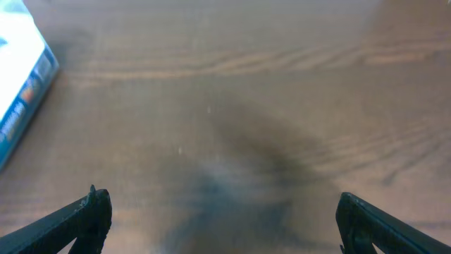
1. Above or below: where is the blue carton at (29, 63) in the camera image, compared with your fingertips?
above
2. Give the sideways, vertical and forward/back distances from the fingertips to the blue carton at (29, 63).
left 230 mm, then up 28 mm, then forward 200 mm
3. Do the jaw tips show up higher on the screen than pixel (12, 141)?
no
